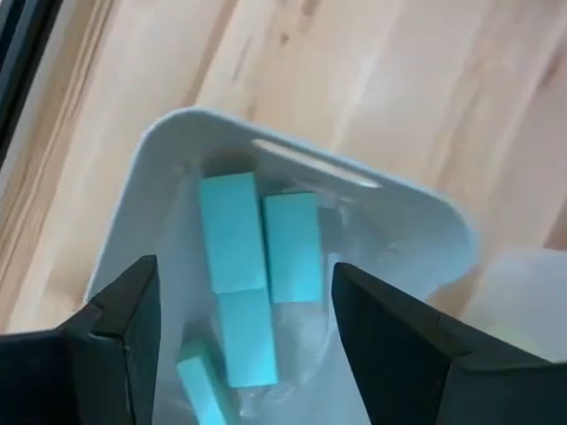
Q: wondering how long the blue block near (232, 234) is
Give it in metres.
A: Approx. 0.060 m
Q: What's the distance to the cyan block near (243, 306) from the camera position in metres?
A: Approx. 0.215 m
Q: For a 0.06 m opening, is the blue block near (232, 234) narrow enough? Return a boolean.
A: True
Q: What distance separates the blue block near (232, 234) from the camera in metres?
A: Approx. 0.198 m
